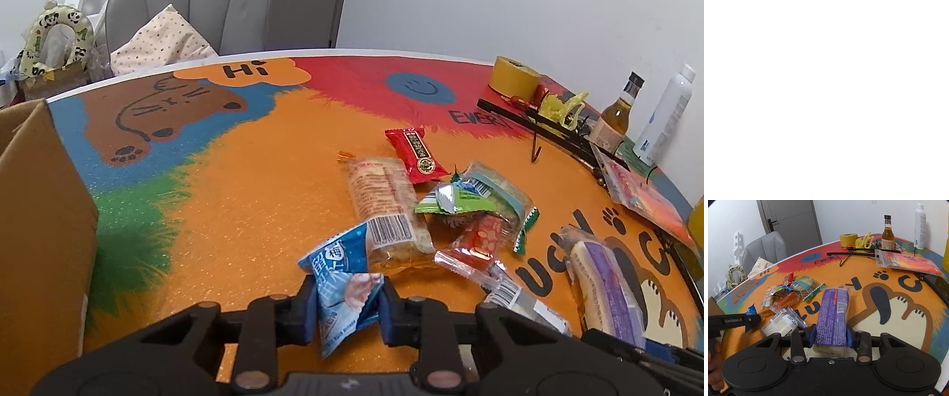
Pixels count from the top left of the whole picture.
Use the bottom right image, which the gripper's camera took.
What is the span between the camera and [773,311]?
196 millimetres

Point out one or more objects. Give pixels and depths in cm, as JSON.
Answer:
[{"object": "purple-wrapped cake", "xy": [833, 314], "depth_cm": 14.0}]

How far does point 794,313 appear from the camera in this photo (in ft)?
0.618

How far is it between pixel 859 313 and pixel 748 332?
9.31 inches

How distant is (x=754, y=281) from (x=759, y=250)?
0.674 meters

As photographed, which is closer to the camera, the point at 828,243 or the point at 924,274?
the point at 924,274

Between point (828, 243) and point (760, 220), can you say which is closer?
point (828, 243)

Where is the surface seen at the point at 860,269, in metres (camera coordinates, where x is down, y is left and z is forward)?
(-0.082, -0.077, 0.290)

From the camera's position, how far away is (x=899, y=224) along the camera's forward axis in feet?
1.577

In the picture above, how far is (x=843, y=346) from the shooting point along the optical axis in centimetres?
11.0

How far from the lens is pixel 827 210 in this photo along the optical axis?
3.655ft

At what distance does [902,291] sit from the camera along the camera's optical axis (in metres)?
0.203

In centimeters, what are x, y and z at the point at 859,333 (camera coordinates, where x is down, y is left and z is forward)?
(3.1, -2.5, 9.7)

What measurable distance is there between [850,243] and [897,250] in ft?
0.636

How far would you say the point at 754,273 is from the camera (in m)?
0.806

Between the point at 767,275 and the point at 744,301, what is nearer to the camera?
the point at 744,301

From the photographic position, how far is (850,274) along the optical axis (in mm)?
278

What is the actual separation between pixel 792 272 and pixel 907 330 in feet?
1.166
